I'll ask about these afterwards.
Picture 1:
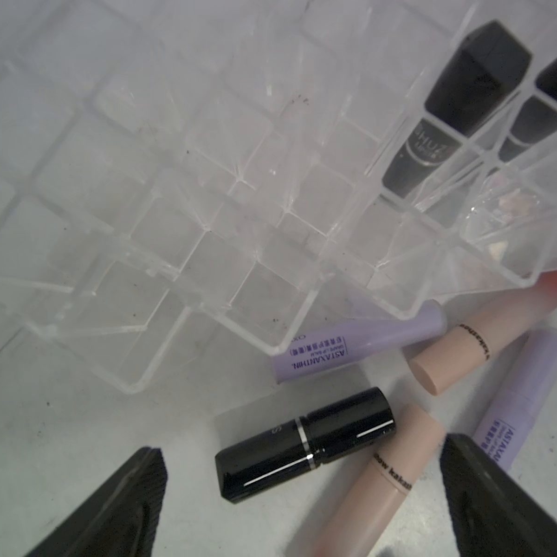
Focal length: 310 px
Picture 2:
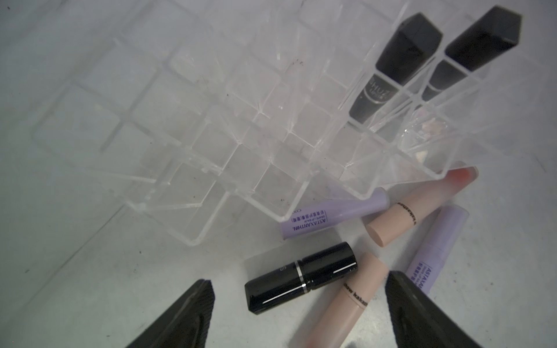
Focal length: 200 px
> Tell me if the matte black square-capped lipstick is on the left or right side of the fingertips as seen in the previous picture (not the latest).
Right.
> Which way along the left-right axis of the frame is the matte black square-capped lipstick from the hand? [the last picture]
Right.
